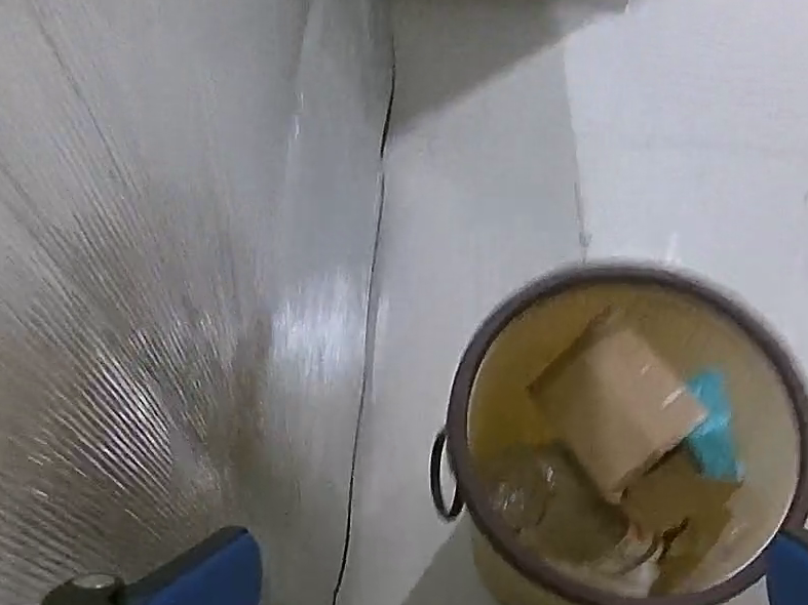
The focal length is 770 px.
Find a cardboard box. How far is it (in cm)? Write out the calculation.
Position in the image: (609, 397)
Edges: (565, 444), (661, 361)
Apparent span = √((661 − 565)² + (444 − 361)²) = 127 px
Real span ≈ 9.1 cm
Distance = focal length × real span ÷ apparent span = 770 × 9.1 ÷ 127 = 55.2 cm
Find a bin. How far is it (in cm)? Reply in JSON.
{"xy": [695, 327], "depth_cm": 57.6}
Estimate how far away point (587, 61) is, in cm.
106.2
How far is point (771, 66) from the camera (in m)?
1.11
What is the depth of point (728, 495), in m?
0.57
